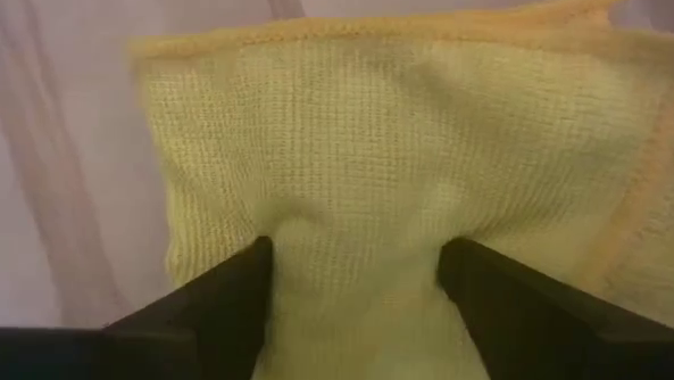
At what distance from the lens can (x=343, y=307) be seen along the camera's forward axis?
0.094m

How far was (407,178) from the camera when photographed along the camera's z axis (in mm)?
89

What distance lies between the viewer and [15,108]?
9.1 cm

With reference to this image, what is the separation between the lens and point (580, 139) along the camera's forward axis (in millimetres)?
86

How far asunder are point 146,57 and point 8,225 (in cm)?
5.8

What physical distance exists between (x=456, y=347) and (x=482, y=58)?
0.243ft

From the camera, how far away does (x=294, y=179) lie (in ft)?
0.285

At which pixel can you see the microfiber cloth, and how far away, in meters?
(419, 162), 0.089 meters

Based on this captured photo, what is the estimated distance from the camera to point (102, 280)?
0.310 ft

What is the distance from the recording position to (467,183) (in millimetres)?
92

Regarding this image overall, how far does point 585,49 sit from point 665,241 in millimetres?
51

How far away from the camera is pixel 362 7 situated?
86 millimetres

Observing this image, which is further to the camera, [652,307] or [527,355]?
[652,307]

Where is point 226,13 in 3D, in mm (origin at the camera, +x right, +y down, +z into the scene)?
(-26, -42, 87)

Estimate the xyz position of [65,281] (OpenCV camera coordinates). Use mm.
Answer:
(-71, 24, 95)
